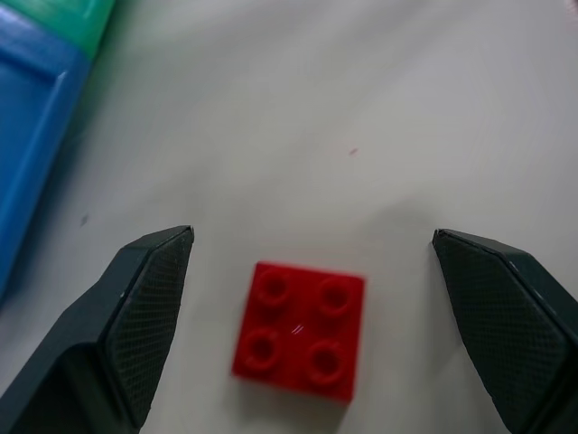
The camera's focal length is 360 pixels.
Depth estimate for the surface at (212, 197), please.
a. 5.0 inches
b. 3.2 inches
a
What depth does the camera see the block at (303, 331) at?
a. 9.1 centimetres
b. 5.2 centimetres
a
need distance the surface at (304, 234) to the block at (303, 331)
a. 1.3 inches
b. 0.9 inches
a
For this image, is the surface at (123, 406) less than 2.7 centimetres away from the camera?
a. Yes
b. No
b
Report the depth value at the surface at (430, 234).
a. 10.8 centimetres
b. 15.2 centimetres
a
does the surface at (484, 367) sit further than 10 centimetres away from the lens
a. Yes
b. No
b
